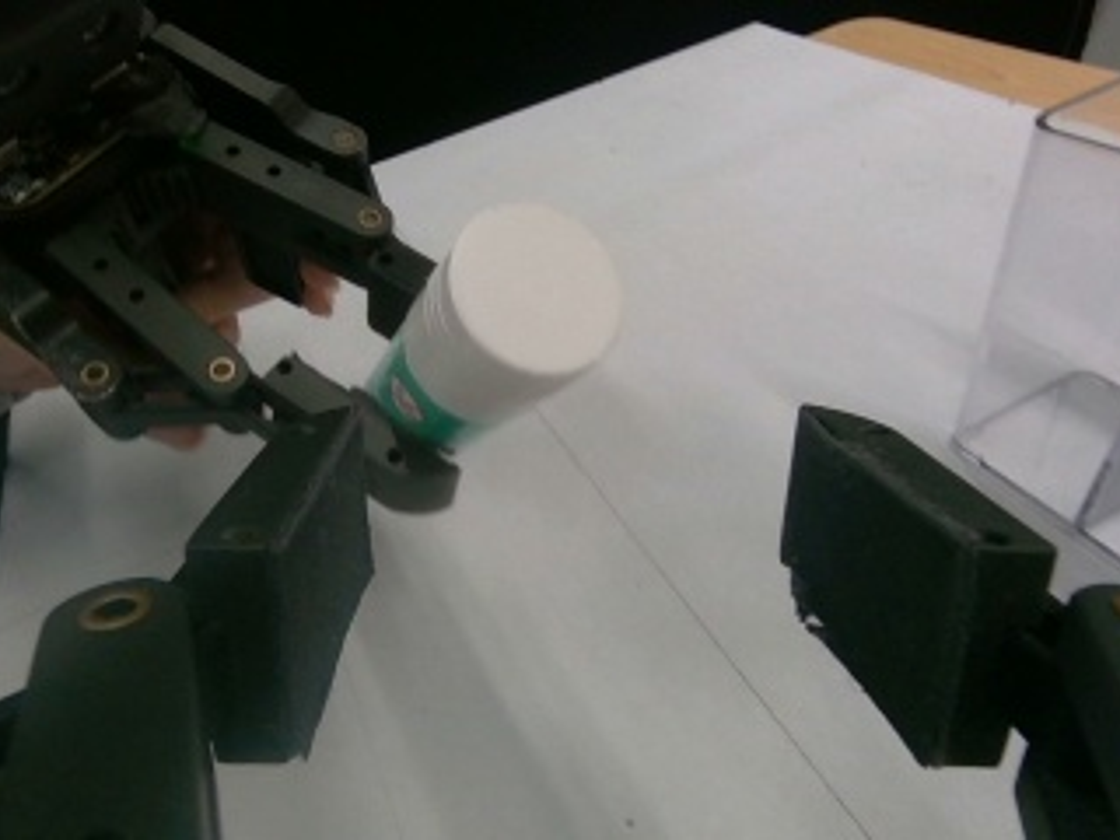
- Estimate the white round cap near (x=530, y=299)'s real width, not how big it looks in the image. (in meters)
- 0.032 meters.
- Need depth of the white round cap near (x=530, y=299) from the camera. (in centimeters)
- 10.4 centimeters.
